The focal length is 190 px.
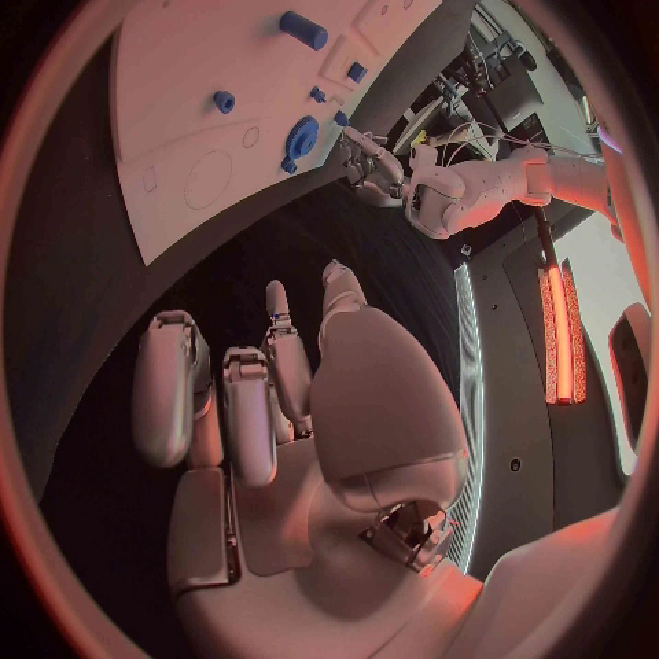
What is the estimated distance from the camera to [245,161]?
181 mm

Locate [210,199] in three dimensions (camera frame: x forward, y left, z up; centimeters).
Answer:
(18.0, 13.8, 12.7)

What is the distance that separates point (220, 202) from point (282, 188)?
17.7 centimetres

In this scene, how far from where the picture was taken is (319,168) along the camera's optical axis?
39.4 centimetres

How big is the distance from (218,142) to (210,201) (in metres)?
0.068

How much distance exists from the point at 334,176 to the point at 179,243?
0.511m

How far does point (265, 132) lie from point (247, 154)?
0.100ft

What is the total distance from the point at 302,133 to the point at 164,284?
264 mm

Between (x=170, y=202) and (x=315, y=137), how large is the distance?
0.219m

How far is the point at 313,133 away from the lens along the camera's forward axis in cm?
22.0

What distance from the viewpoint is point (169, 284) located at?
217 millimetres

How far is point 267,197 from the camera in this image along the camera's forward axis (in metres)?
0.312

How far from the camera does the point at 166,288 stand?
0.216 metres

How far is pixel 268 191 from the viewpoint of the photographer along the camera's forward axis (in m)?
0.300

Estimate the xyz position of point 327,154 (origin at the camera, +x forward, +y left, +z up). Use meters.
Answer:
(0.348, -0.007, 0.317)

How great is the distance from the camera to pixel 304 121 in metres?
0.197

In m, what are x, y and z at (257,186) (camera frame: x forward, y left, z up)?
(0.244, 0.103, 0.178)

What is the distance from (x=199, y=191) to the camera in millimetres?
155
